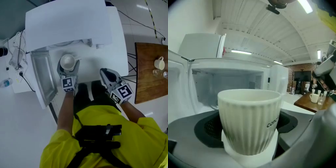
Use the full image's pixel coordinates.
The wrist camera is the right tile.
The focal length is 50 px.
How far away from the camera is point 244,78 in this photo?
1.348 feet

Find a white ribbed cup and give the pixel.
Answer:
(249,117)

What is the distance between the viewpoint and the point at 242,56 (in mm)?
3485

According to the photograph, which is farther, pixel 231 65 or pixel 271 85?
pixel 271 85

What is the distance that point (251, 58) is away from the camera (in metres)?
3.811

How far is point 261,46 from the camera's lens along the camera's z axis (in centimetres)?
252.2

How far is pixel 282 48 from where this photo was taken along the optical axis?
7.755ft

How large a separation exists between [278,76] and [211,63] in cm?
24.9

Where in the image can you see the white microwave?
(243, 82)

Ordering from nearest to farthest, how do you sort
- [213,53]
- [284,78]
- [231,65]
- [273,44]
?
[231,65] → [284,78] → [213,53] → [273,44]

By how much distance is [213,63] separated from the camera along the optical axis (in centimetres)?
12.7

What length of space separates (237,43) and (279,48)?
243.8 centimetres

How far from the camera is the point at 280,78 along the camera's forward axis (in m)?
0.193

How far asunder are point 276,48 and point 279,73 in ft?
10.589

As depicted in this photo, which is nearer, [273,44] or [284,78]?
[284,78]

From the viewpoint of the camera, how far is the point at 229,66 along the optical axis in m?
0.147

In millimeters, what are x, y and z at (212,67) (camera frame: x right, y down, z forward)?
(-124, -53, 128)

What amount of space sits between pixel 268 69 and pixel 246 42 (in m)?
3.005

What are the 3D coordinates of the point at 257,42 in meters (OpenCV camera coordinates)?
(0.324, -2.217, 2.213)
